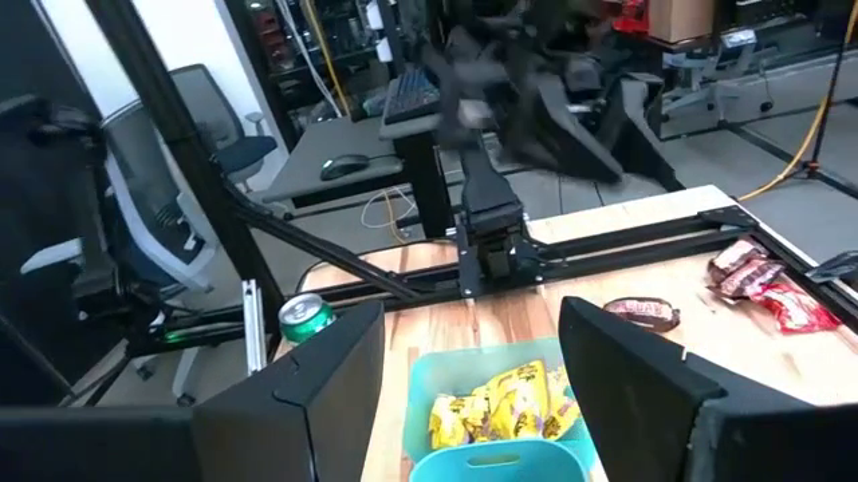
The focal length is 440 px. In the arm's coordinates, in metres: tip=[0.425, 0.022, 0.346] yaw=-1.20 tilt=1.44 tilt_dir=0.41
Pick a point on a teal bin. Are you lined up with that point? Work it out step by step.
Teal bin: pixel (511, 461)
Spot straight below the gripper: below the picture
Offset right in the picture: about -0.010 m
Offset up in the picture: about 0.155 m
Picture right, in the arm's axes = (cos(yaw), sin(yaw)) = (cos(-1.20), sin(-1.20)) = (0.362, -0.932)
Picture up, in the arm's axes = (-sin(yaw), cos(yaw)) = (0.932, 0.362)
Move = offset right * picture right + offset up * picture up = -0.010 * (0.362, -0.932) + 0.155 * (0.932, 0.362) = (0.141, 0.065) m
New position = tip + move = (0.425, 0.022) + (0.141, 0.065) = (0.566, 0.087) m
Distance to move = sqrt(0.141^2 + 0.065^2) = 0.155 m
Lined up (within 0.02 m)? 0.155 >= 0.02, so no
